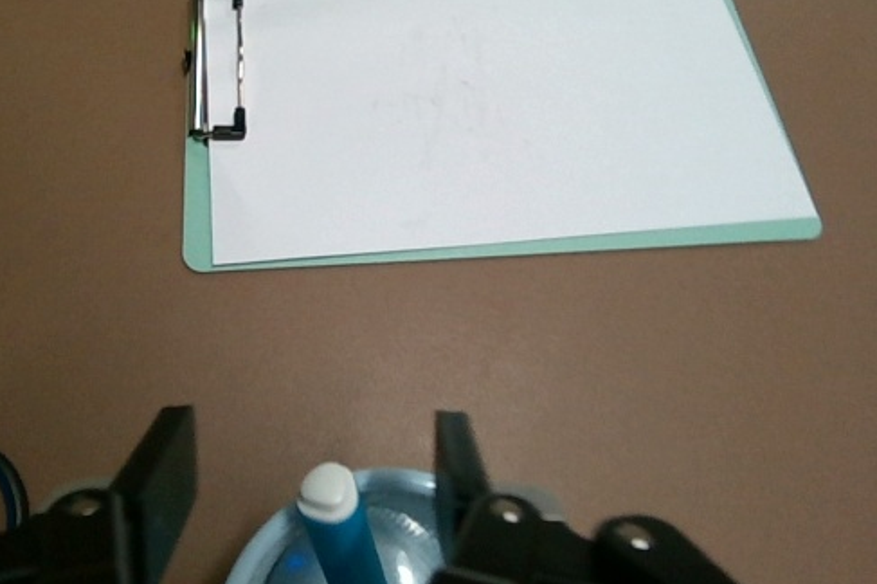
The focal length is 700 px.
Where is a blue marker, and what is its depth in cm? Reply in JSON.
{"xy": [330, 505], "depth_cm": 15.4}
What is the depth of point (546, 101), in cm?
36.0
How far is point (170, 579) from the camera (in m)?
0.251
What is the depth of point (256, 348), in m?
0.292
